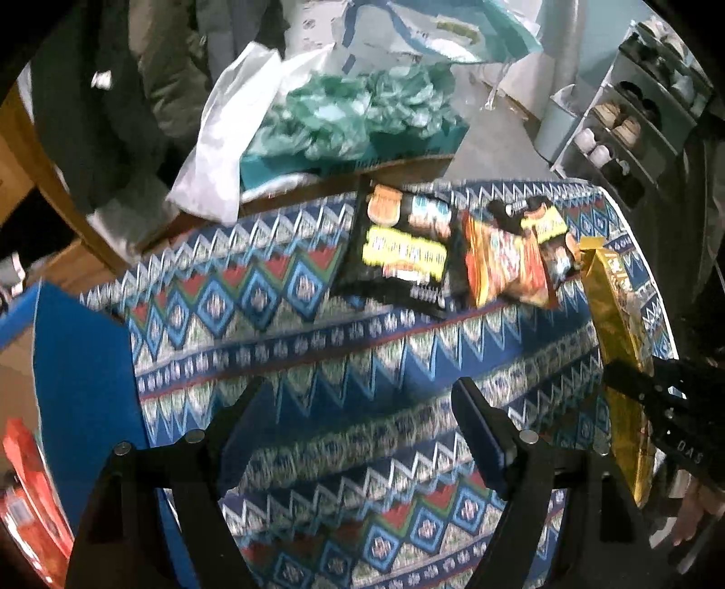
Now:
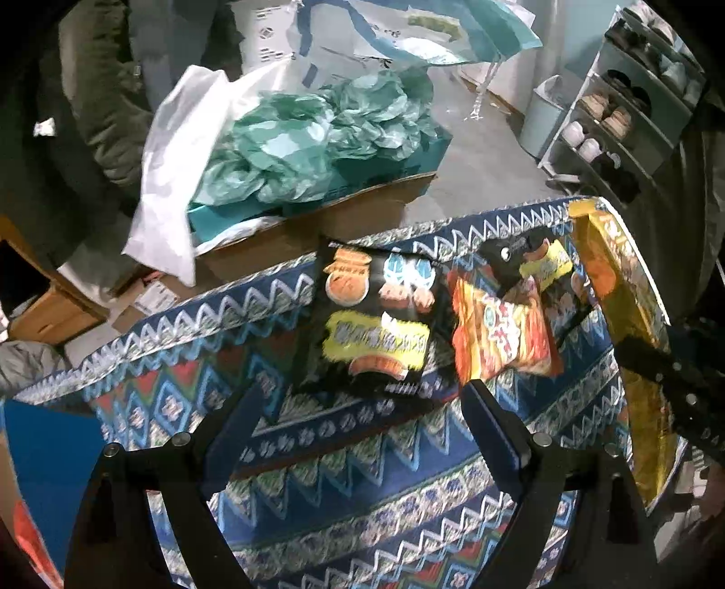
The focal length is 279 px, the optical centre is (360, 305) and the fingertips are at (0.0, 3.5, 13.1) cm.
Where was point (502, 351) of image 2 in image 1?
[506, 270]
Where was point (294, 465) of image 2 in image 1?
[324, 360]
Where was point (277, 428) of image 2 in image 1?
[312, 327]
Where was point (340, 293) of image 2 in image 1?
[378, 213]
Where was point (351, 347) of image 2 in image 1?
[385, 254]
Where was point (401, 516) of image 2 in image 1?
[417, 424]
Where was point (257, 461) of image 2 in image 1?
[290, 357]
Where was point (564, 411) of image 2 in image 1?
[563, 353]
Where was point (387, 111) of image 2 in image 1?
[416, 96]
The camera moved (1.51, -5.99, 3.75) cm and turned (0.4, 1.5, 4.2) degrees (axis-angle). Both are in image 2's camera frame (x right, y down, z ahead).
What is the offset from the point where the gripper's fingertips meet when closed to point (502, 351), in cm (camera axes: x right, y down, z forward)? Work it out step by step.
In image 1: (506, 270)
Lens distortion: too large to triangulate
Estimated depth: about 15.1 cm
Right of the camera: about 8.6 cm
Down from the camera: about 2.8 cm
Offset = (right, down, depth) - fingertips = (8.6, 2.8, 15.1) - (0.0, 3.5, 13.1) = (8.6, -0.7, 2.0) cm
Would closing now pinch that exact spot? no
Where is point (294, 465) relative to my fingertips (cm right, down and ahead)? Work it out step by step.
In image 1: (324, 360)
Lens distortion: too large to triangulate
Estimated depth: about 15.5 cm
Right of the camera: about -4.3 cm
Down from the camera: about 10.3 cm
Offset = (right, down, depth) - fingertips = (-4.3, 10.3, 15.5) - (0.0, 3.5, 13.1) = (-4.3, 6.8, 2.4) cm
Would closing now pinch that exact spot? no
